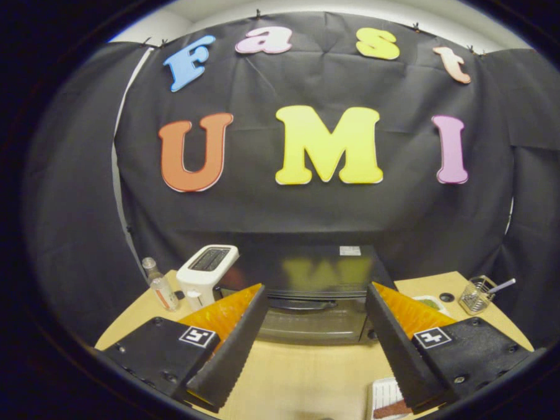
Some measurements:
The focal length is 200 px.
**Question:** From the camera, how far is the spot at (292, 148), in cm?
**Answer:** roughly 61.8 cm

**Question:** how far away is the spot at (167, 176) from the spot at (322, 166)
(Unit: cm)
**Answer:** roughly 58.4 cm

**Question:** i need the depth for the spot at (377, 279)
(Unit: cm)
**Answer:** roughly 30.3 cm

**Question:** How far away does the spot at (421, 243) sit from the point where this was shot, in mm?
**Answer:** roughly 580 mm

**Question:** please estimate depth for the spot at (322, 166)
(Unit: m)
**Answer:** roughly 0.611 m

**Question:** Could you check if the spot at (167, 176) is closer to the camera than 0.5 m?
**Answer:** no

